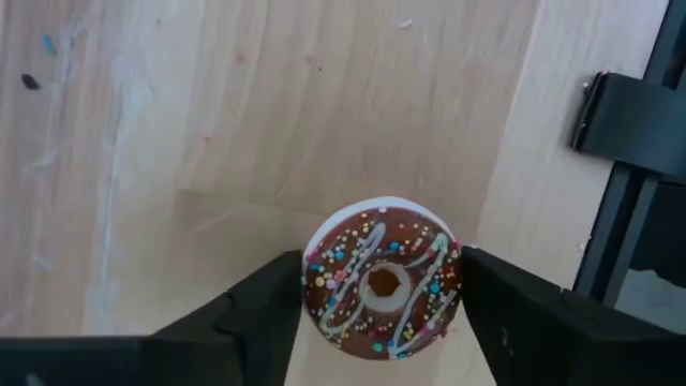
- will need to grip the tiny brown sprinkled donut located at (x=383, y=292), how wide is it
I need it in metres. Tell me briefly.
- The width across the tiny brown sprinkled donut located at (x=383, y=292) works out to 0.043 metres.
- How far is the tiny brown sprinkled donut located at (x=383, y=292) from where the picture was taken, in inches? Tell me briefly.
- The tiny brown sprinkled donut located at (x=383, y=292) lies at roughly 3.8 inches from the camera.
